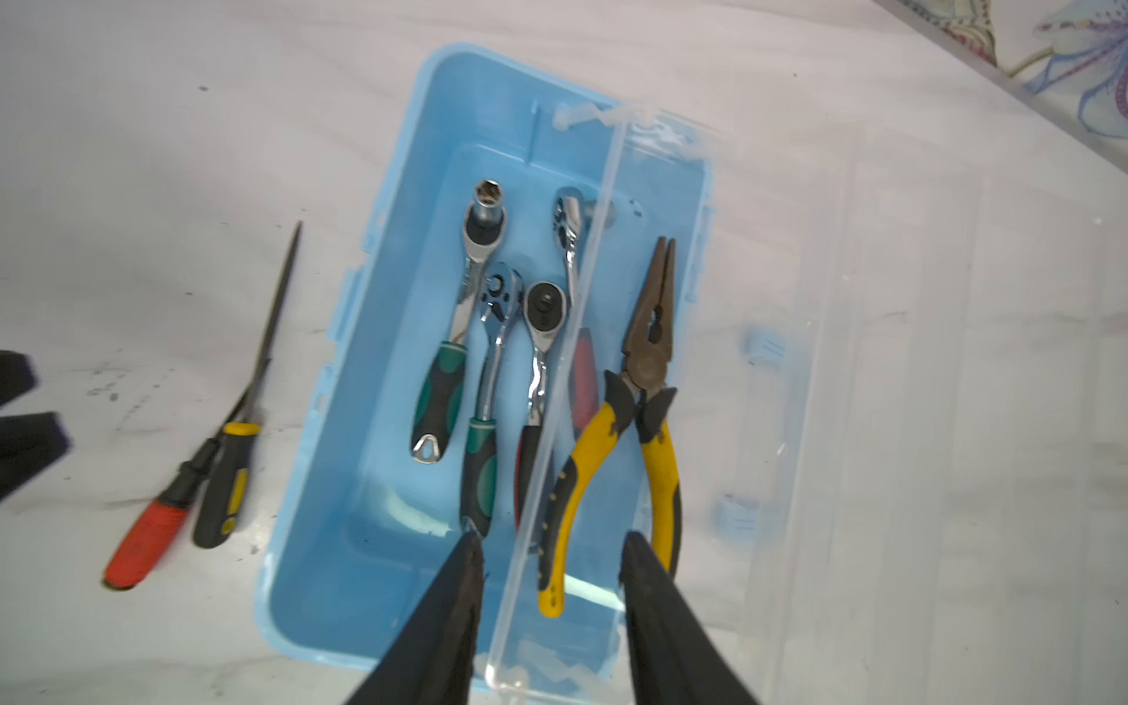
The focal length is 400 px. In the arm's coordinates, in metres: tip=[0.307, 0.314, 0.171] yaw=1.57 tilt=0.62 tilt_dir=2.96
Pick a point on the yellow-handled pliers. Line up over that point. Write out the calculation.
Yellow-handled pliers: pixel (647, 391)
Spot straight below the gripper: (513, 459)
Gap right in the image ≈ 0.055 m
Gap up in the image ≈ 0.038 m
Image right, in the arm's axes = (cos(yaw), sin(yaw)) = (cos(1.57), sin(1.57)) = (0.001, 1.000)
Image up, in the arm's axes = (-sin(yaw), cos(yaw)) = (-1.000, 0.001)
Move = gap right * image right + gap up * image up = 0.055 * (0.001, 1.000) + 0.038 * (-1.000, 0.001) = (-0.038, 0.055) m
Target = tip + move = (0.307, 0.314) + (-0.038, 0.055) = (0.269, 0.369) m
Distance to move = sqrt((-0.038)^2 + 0.055^2) = 0.067 m
Lined up to begin with (within 0.02 m)? 0.067 >= 0.02, so no
